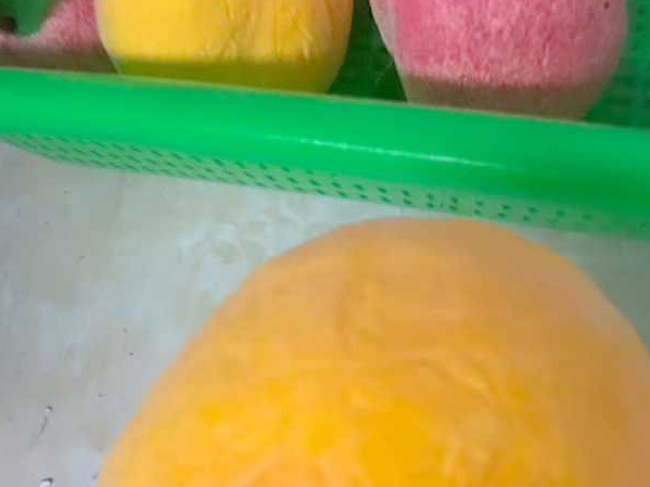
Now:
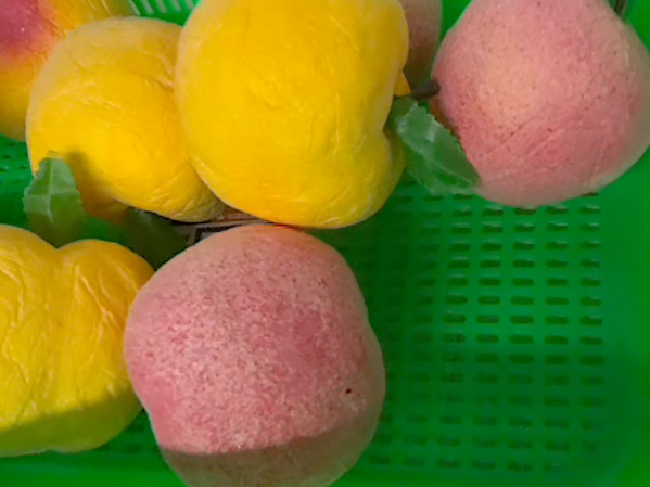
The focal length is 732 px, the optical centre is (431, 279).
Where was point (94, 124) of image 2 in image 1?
out of view
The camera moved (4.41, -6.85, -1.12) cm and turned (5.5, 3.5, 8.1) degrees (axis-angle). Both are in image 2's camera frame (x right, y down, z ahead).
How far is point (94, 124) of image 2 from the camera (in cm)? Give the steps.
In image 1: out of view, so can't triangulate
Depth ≈ 24.3 cm
